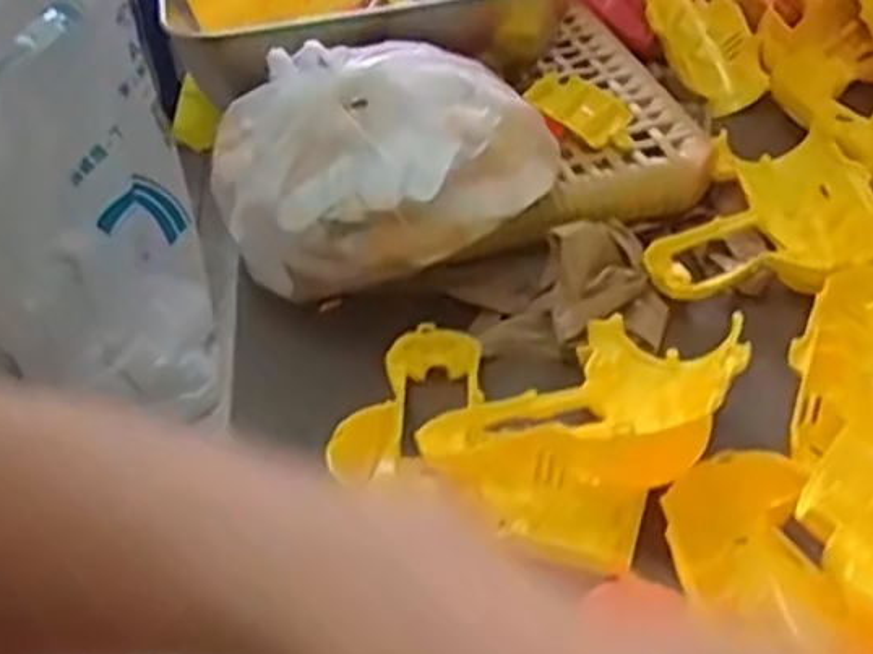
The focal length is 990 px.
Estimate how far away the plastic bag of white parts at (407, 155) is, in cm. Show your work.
Opposite edges: (211, 170), (558, 170)
Physical size ~ 17.6 cm
Size in the image = 558 - 211 = 347 px
Depth = focal length * physical size / size in the image = 990 * 17.6 / 347 = 50.2 cm
